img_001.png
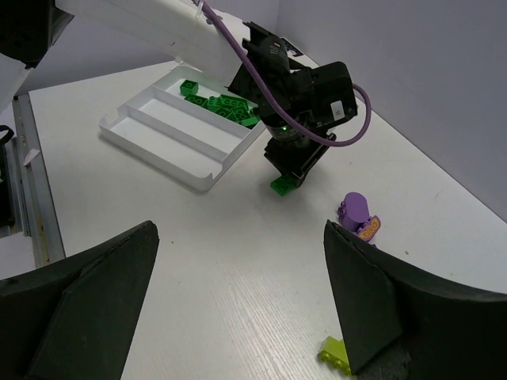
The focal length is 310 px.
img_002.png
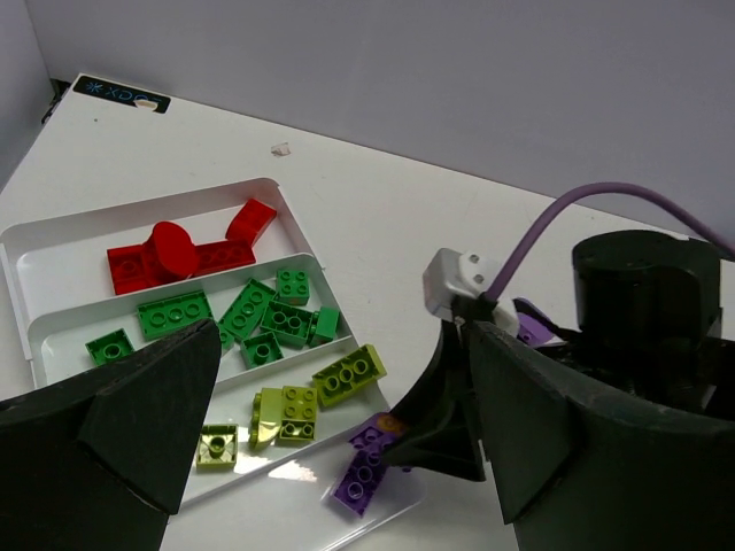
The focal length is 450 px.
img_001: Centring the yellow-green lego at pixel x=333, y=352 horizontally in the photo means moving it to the left.
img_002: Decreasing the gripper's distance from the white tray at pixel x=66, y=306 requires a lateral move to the left.
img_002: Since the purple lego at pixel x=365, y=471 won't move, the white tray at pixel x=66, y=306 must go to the right in the image to meet it.
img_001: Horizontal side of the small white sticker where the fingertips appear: left
